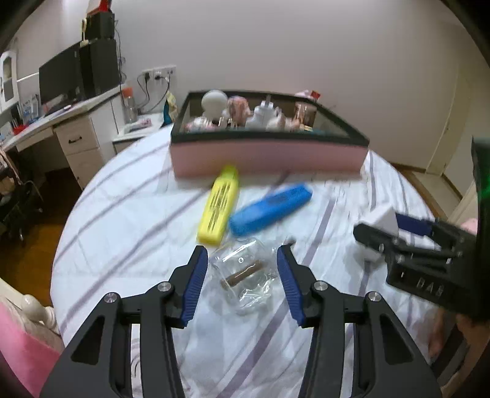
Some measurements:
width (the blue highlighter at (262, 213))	0.025 metres
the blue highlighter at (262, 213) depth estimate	0.169 metres
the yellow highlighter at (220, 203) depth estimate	0.176 metres
